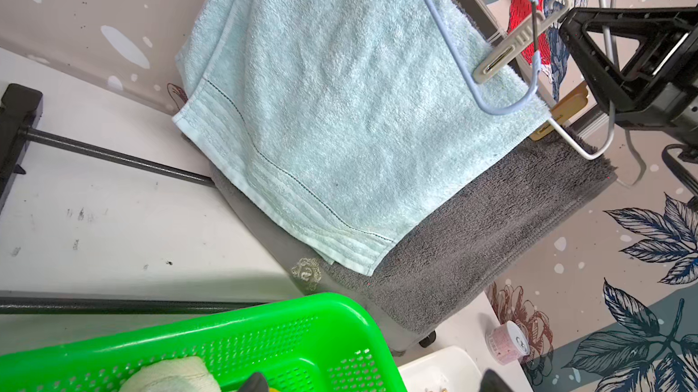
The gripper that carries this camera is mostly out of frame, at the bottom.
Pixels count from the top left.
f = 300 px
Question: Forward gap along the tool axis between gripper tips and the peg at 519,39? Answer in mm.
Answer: 199 mm.

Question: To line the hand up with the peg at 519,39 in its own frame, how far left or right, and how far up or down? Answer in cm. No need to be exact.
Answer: 11 cm to the right, 10 cm up.

